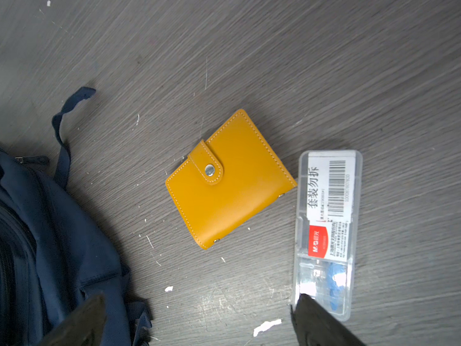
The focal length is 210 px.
The end effector points straight at the yellow wallet seen at (233,176) after shifting 2.8 centimeters right and 1.0 centimeters up.
The approach-axis offset between the TCP and the yellow wallet seen at (233,176) is 10.4 centimeters.
